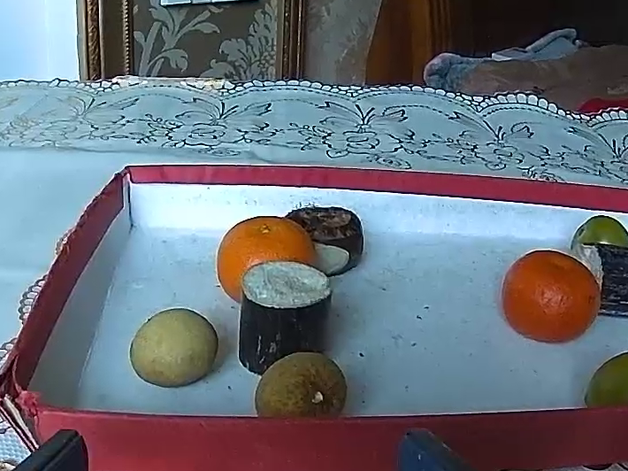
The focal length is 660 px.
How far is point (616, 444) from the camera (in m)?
0.196
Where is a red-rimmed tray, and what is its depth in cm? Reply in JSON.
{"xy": [425, 350], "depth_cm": 26.4}
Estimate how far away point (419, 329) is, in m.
0.278
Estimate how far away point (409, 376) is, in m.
0.251
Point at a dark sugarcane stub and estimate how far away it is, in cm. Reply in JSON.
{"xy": [283, 294], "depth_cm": 23.7}
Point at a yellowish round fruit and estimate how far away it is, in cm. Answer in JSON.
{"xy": [174, 346], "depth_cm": 23.3}
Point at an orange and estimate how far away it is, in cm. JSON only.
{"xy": [548, 289], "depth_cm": 25.8}
